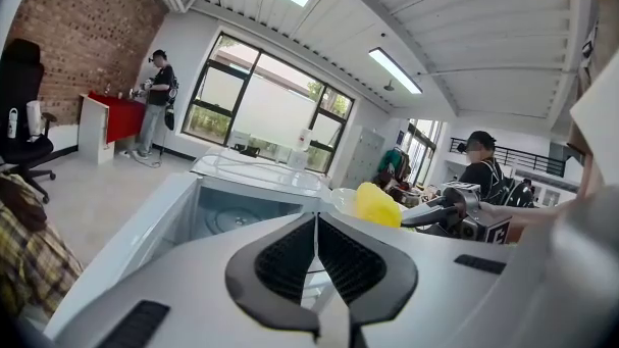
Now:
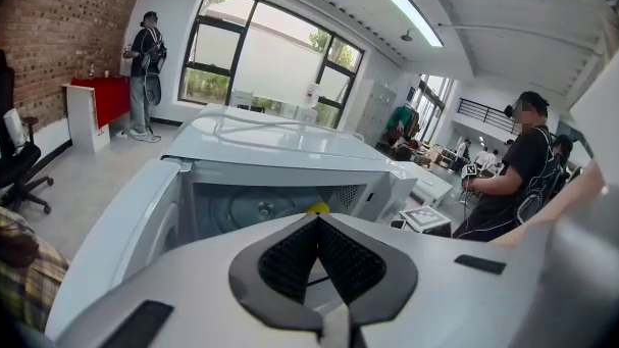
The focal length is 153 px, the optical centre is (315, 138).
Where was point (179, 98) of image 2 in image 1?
[183, 131]
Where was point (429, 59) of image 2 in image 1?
[413, 105]
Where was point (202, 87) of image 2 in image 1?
[204, 123]
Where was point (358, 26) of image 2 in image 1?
[348, 77]
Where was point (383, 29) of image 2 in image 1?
[370, 80]
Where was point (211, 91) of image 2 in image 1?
[212, 127]
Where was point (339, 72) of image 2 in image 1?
[331, 119]
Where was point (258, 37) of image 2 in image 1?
[259, 84]
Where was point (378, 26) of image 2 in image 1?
[365, 77]
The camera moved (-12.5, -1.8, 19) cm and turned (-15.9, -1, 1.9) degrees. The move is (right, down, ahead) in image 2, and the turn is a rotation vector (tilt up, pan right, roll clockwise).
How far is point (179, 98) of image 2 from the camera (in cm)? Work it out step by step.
Match in image 1: (183, 131)
Lens distortion: too large to triangulate
Estimated depth ≈ 234.9 cm
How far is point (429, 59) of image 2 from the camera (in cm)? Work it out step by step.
Match in image 1: (413, 105)
Lens distortion: too large to triangulate
Estimated depth ≈ 296.8 cm
